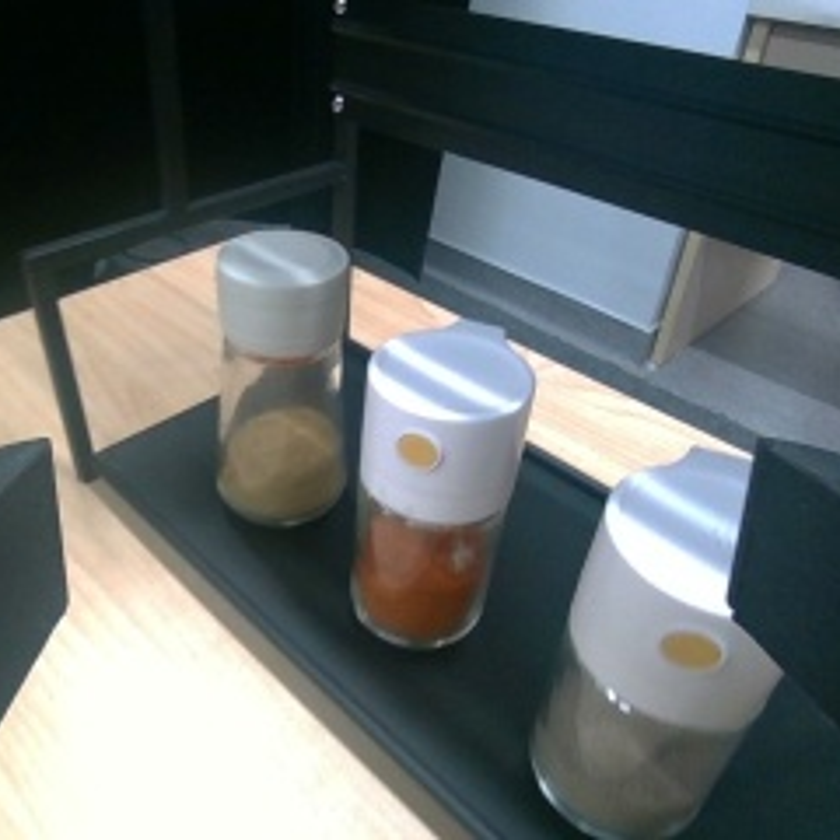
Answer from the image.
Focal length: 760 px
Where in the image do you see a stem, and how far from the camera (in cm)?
can't see any stem
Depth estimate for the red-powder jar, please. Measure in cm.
27.8 centimeters
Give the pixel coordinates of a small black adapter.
not visible
